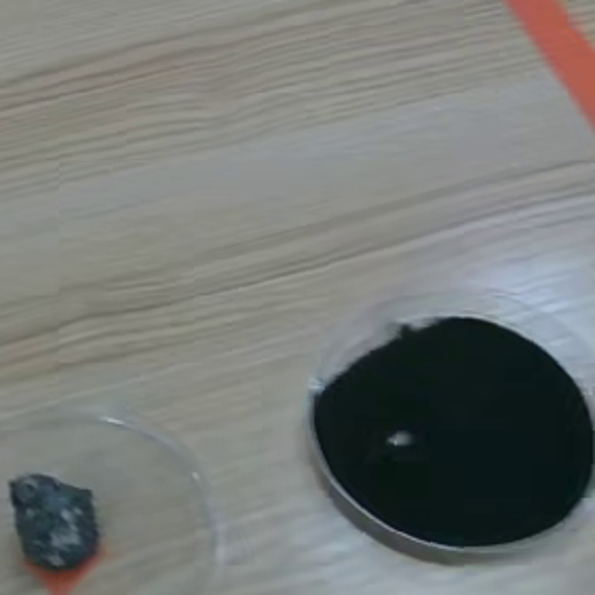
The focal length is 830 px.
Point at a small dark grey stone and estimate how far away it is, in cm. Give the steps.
Position in the image: (53, 520)
Opposite edges: (47, 476), (67, 573)
Size in pixels = √((67 − 47)² + (573 − 476)²) = 99 px
Real size ≈ 2.9 cm
Depth = focal length × real size / size in pixels = 830 × 2.9 / 99 = 24.3 cm
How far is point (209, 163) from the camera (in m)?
0.329
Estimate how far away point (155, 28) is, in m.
0.376
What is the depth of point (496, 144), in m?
0.318
